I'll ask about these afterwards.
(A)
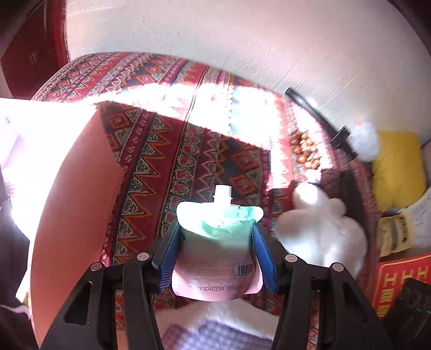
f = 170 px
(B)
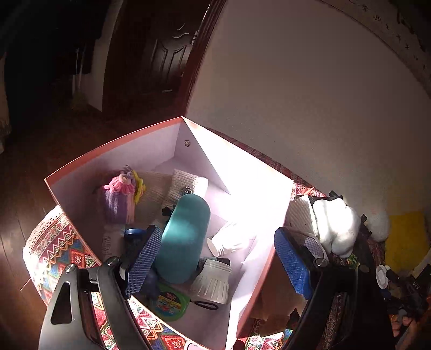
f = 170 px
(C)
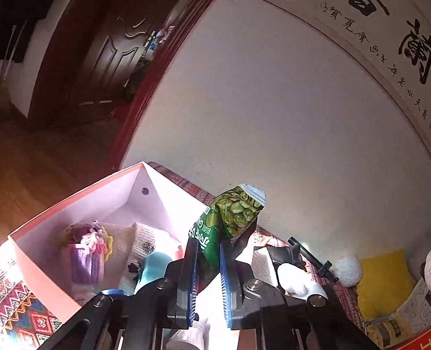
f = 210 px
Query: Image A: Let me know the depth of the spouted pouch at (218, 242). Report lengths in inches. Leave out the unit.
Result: 4.2
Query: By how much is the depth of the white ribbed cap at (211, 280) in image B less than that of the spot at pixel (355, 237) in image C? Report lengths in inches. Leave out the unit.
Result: 25.1
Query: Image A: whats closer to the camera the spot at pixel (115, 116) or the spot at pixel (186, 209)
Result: spot at pixel (186, 209)
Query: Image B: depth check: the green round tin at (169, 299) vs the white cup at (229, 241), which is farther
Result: white cup
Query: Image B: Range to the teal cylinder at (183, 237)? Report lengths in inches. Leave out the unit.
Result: 9.3
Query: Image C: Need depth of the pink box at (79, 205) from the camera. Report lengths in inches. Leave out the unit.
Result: 11.0
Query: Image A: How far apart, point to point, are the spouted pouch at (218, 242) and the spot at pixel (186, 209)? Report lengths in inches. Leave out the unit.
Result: 1.3
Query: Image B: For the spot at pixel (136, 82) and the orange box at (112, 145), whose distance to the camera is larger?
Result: spot at pixel (136, 82)
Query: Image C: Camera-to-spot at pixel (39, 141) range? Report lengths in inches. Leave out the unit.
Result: 40.3
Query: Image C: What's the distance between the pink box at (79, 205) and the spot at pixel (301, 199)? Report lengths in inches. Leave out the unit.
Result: 33.0
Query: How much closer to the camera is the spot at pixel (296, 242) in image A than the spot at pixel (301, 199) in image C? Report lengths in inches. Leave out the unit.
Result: 25.8
